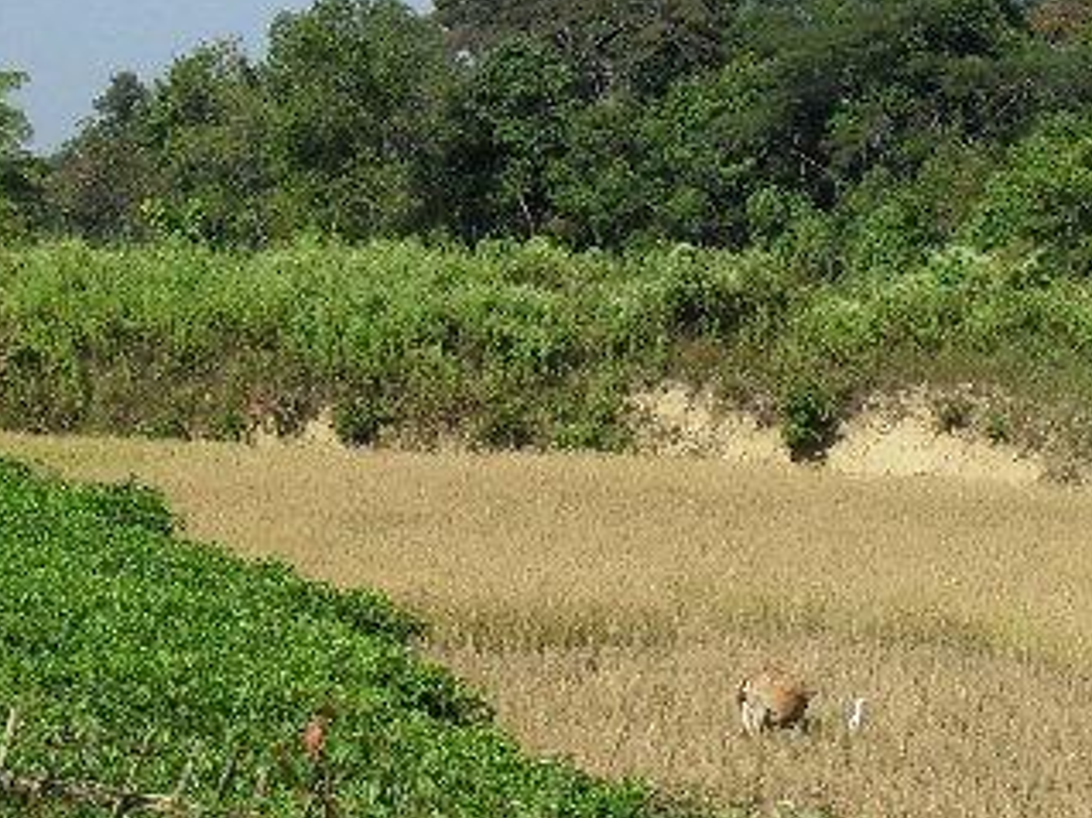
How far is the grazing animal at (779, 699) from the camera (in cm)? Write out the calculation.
Edges: (735, 700), (813, 700)
True size ≈ 35.8 cm
Size in the image = 813 - 735 = 78 px
Focal length ≈ 2580 px
Depth = focal length · true size / size in the image = 2580 · 35.8 / 78 = 1184.2 cm
